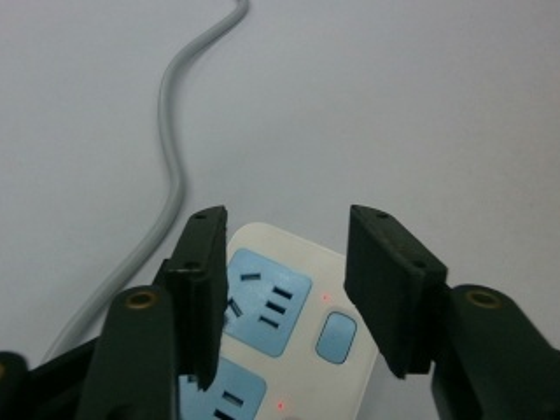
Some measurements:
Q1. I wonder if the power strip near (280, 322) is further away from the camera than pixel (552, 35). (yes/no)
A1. No

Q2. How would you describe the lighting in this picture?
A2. Dim, soft and even

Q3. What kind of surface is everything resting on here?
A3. It's a plain, smooth, pale grey or white surface.

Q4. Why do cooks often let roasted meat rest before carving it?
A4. Resting lets the juices settle back into the meat, so less runs out when it's cut.

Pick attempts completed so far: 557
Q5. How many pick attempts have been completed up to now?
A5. So far, 557 pick attempts have been completed.

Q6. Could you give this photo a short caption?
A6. Robot gripper over a power strip

